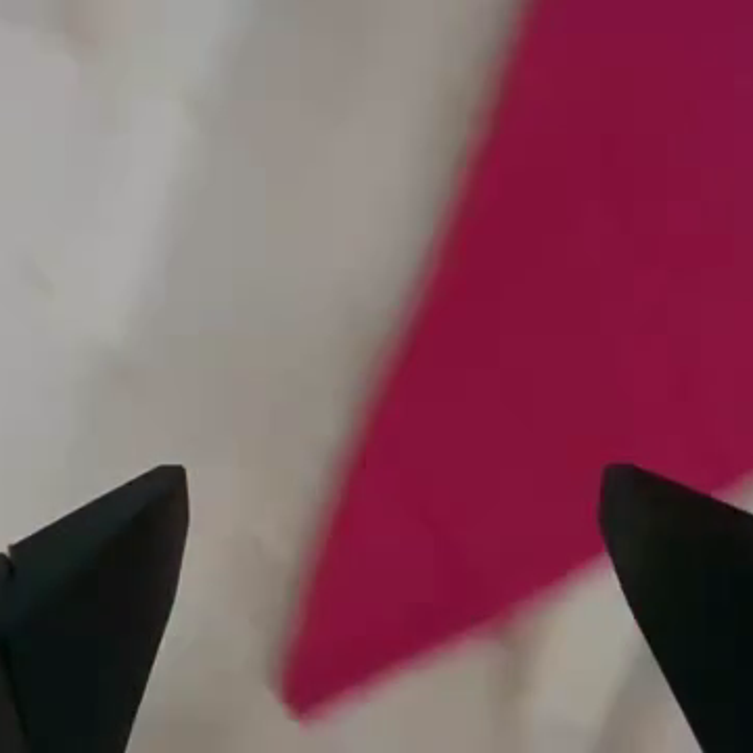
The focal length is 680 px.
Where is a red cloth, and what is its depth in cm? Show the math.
Location: (720, 262)
Edges: (501, 97), (719, 486)
Size in pixels = √((719 - 501)² + (486 - 97)²) = 446 px
Physical size ≈ 17.5 cm
Depth = focal length × physical size / size in pixels = 680 × 17.5 / 446 = 26.7 cm
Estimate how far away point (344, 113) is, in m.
0.250
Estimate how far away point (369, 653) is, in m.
0.263
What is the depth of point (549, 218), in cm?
25.4
